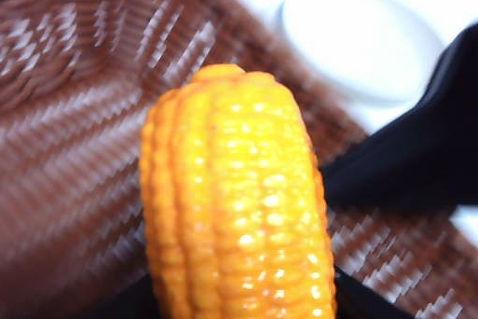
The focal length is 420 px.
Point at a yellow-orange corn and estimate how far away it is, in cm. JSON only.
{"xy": [240, 257], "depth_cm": 9.4}
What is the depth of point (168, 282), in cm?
10.1
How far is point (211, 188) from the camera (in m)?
0.095
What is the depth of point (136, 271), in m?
0.195
